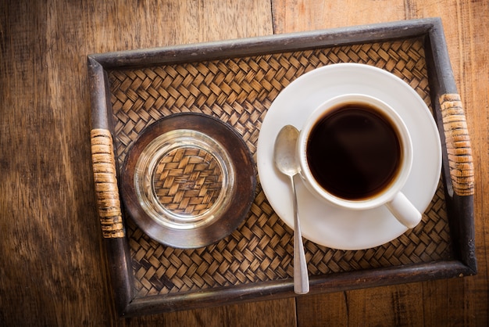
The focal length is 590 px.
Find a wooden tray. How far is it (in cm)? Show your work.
Position in the image: (244, 109)
Edges: (94, 175), (469, 153)
Span in pixels = √((469 − 94)² + (175 − 153)²) = 376 px
Real span ≈ 31.2 cm
Distance = focal length × real span / span in pixels = 590 × 31.2 / 376 = 49.0 cm
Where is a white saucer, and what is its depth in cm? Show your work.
Position in the image: (323, 212)
Edges: (335, 248), (362, 65)
Span in pixels = √((362 − 335)² + (248 − 65)²) = 185 px
Real span ≈ 14.4 cm
Distance = focal length × real span / span in pixels = 590 × 14.4 / 185 = 45.9 cm
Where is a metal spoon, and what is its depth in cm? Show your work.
Position in the image: (290, 170)
Edges: (284, 127), (303, 292)
Span in pixels = √((303 − 284)² + (292 − 127)²) = 166 px
Real span ≈ 12.9 cm
Distance = focal length × real span / span in pixels = 590 × 12.9 / 166 = 45.8 cm
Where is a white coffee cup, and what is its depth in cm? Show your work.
Position in the image: (364, 163)
Edges: (317, 108), (414, 225)
Span in pixels = √((414 − 317)² + (225 − 108)²) = 152 px
Real span ≈ 11.7 cm
Distance = focal length × real span / span in pixels = 590 × 11.7 / 152 = 45.4 cm
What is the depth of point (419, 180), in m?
0.47
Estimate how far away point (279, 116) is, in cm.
46.4
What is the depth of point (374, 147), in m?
0.46
